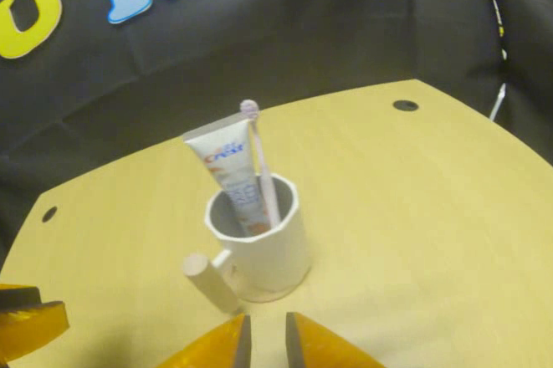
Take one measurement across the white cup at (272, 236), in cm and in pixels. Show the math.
Real size ≈ 6.7 cm
Edges: (224, 246), (304, 231)
Size in the image = √((304 − 224)² + (246 − 231)²) = 81 px
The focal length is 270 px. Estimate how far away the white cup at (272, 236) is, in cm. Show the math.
Depth = focal length × real size / size in the image = 270 × 6.7 / 81 = 22.3 cm
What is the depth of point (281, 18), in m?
0.41
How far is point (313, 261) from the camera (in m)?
0.29
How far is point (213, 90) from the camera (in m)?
0.52
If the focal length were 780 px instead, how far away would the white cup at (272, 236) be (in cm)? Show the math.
Depth = focal length × real size / size in the image = 780 × 6.7 / 81 = 64.5 cm
